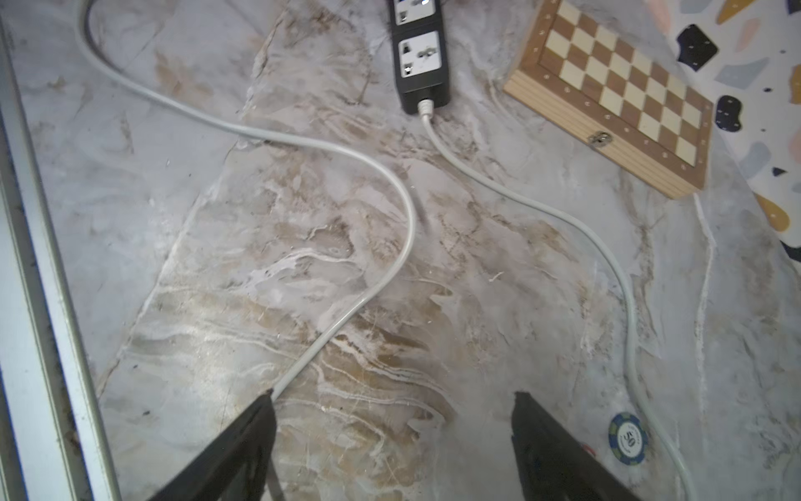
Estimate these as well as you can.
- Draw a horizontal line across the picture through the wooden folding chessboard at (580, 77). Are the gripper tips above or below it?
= below
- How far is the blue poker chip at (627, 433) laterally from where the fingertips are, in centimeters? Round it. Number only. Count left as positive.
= -21
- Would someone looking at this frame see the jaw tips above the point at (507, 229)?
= no
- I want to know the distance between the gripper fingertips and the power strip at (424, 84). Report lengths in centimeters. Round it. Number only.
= 24
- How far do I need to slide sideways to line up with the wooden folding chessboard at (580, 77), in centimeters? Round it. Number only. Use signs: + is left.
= -19
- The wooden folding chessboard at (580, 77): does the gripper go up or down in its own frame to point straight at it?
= up
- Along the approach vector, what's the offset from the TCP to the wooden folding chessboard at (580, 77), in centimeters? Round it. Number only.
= 28
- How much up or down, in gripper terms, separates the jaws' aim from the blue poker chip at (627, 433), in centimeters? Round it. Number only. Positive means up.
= -17
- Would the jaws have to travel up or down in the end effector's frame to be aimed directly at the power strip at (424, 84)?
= up
